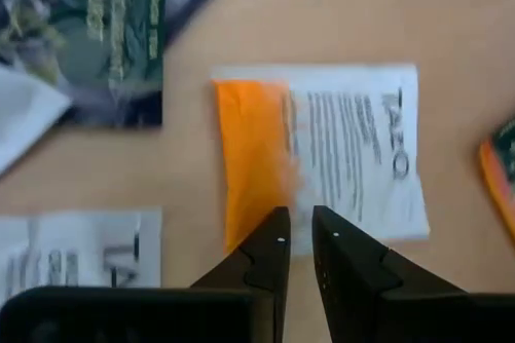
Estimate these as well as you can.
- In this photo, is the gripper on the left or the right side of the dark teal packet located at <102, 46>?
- right
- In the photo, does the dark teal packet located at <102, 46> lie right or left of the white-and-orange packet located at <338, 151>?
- left
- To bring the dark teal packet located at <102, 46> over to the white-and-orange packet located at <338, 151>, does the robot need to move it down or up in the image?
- down
